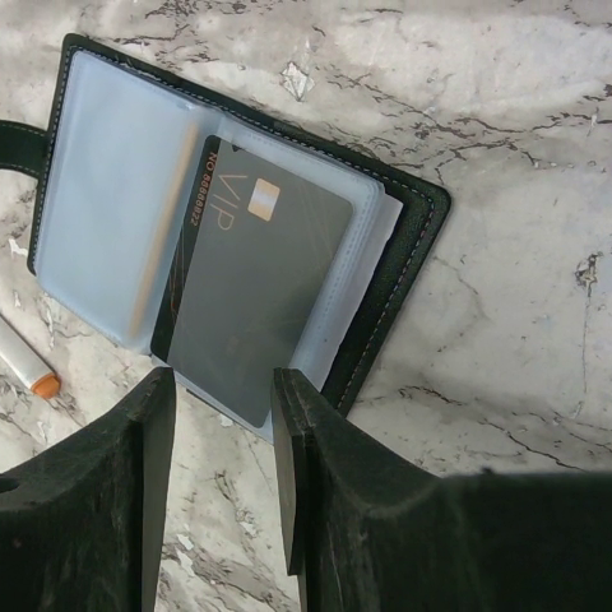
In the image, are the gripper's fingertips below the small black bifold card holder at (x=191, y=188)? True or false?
true
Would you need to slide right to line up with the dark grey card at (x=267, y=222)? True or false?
true
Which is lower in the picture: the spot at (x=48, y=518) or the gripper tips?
the spot at (x=48, y=518)
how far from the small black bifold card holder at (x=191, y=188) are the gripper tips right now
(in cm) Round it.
7 centimeters
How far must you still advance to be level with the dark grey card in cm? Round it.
5 centimeters
